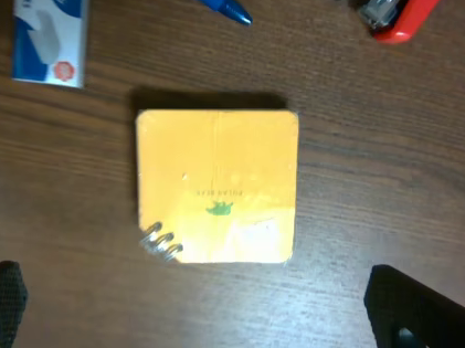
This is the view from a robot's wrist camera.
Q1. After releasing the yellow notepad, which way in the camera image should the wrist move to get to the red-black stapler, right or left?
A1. right

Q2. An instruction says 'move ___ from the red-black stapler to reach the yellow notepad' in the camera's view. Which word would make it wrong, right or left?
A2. right

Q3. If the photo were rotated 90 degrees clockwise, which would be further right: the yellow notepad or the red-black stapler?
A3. the red-black stapler

